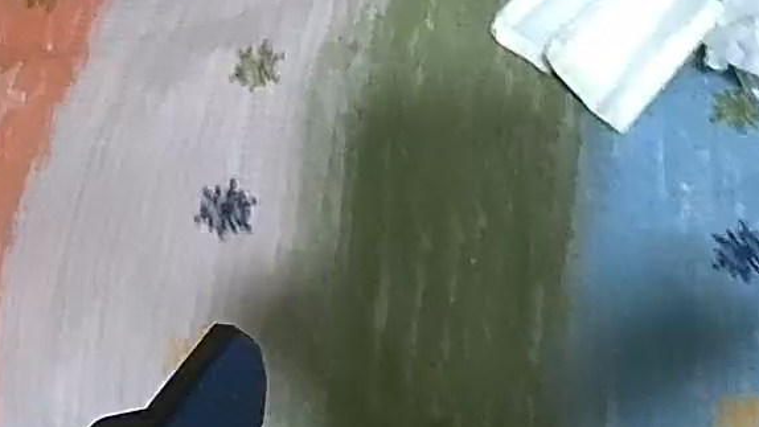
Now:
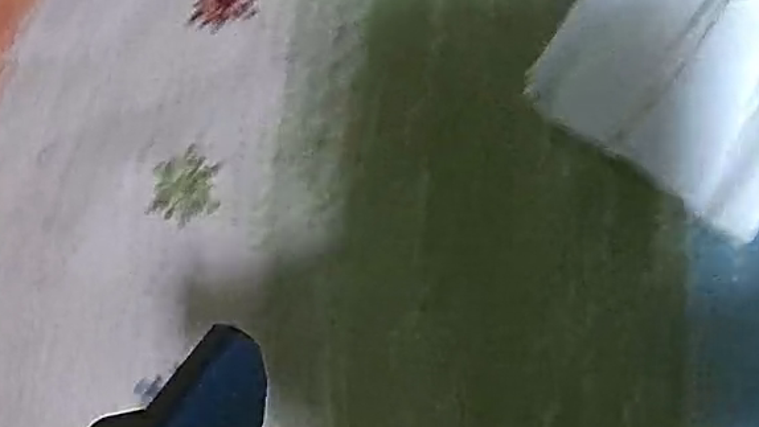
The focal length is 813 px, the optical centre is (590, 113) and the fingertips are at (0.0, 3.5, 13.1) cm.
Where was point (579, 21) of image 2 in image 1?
out of view
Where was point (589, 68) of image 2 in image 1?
[532, 16]
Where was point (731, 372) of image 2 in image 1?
[603, 208]
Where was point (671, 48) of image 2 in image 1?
[584, 9]
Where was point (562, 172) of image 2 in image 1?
[507, 78]
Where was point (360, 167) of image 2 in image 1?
[377, 64]
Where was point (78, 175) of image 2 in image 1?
[173, 55]
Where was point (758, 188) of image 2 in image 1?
[630, 96]
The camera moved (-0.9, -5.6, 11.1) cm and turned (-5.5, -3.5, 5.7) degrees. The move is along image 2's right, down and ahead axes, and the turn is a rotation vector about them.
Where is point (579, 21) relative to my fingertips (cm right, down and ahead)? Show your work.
In image 1: out of view, so can't triangulate
Estimated depth: about 20.5 cm
Right of the camera = (x - centre x) * depth / focal length = (579 - 590) * 20.5 / 813 = -0.3 cm
Down from the camera = (y - centre y) * depth / focal length = (21 - 113) * 20.5 / 813 = -2.3 cm
Offset = (right, down, depth) - fingertips = (-0.3, -2.3, 20.5) - (0.0, 3.5, 13.1) = (-0.3, -5.8, 7.4) cm
Would closing now pinch that exact spot? no
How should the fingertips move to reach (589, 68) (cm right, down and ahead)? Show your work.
In image 1: (532, 16)
Lens distortion: small
Corrected for the turn = (532, 16) rotated by (5.5, 3.5, -5.7) degrees = (568, -60)
Disparity in y = -60 - 68 = -128 px
Pixels from centre = -60 - 113 = -173 px
Depth = (focal length * move down - pixels from centre * move ahead) / disparity = (813 * (-5.6) - (-173) * 11.1) / (-128) = (-4552.8 - (-1920.3)) / (-128) = -2632.5 / (-128) = 20.6 cm
Right of the camera = (x - centre x) * depth / focal length = (589 - 590) * 20.6 / 813 = 0.0 cm
Down from the camera = (y - centre y) * depth / focal length = (68 - 113) * 20.6 / 813 = -1.1 cm
Offset = (right, down, depth) - fingertips = (0.0, -1.1, 20.6) - (0.0, 3.5, 13.1) = (0.0, -4.6, 7.5) cm
Would closing now pinch that exact spot? no
